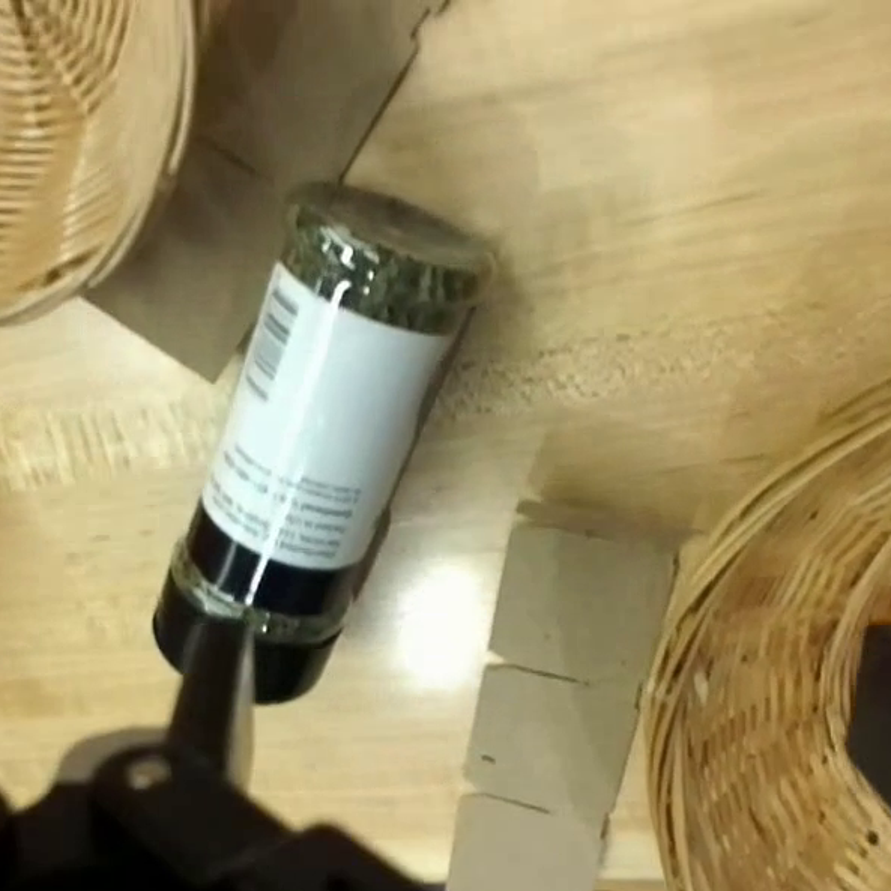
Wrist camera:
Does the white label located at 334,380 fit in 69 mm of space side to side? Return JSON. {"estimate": true}
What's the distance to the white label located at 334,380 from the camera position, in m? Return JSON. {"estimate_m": 0.242}
